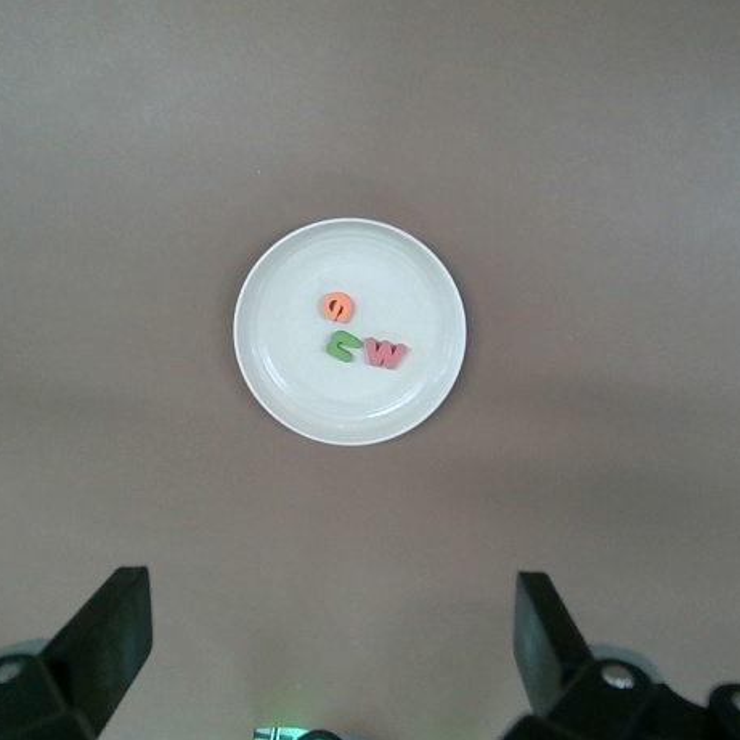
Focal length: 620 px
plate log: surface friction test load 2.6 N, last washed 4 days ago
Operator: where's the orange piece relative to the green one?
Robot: just above it in the image
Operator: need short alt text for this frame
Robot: Small colourful foam-like pieces on a round plate
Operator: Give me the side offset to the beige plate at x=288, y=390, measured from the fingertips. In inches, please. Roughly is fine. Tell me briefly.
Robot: 3 inches left, approximately.
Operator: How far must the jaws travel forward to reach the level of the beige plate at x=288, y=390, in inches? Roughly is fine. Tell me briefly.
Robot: Roughly 16 inches ahead of the tips.
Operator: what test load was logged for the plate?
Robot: The logged friction test load for the plate is 2.6 N.
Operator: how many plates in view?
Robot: one
